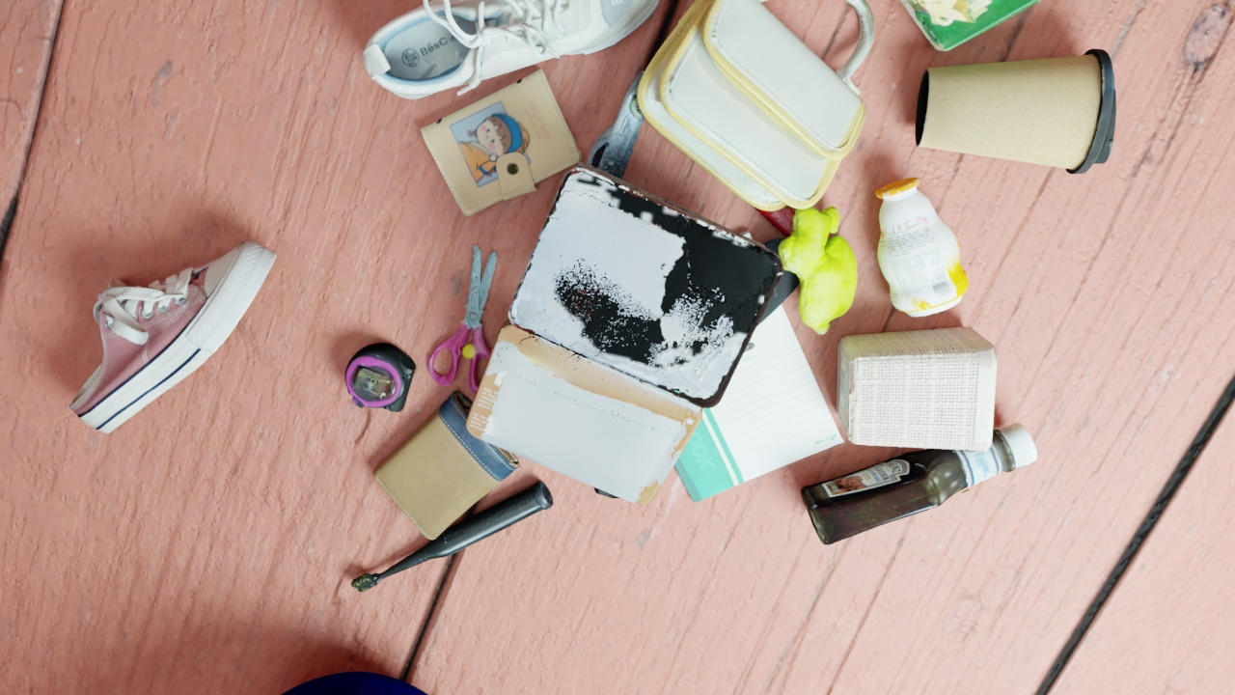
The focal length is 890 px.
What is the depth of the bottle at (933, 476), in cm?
76.5
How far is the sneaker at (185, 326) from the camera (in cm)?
75.4
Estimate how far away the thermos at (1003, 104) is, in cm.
68.5
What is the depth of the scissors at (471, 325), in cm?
78.4
